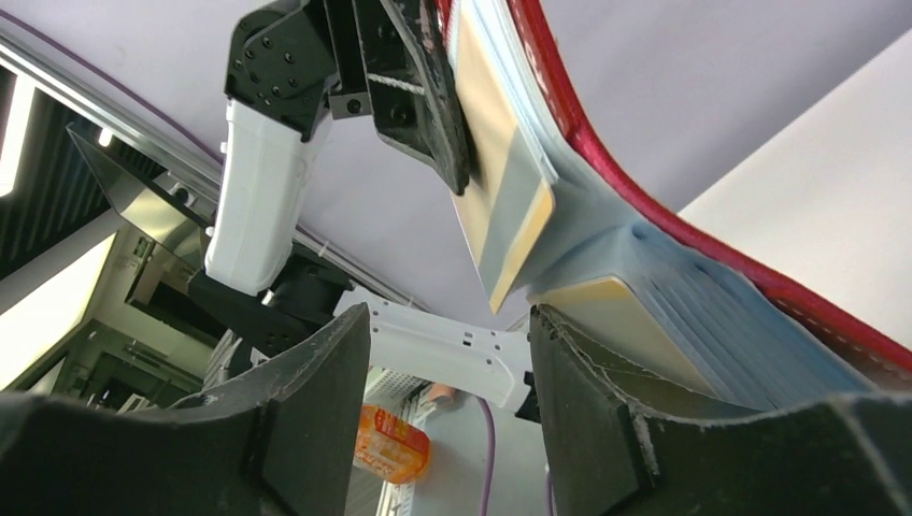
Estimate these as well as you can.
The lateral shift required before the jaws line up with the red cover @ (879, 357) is 0.07 meters to the right.
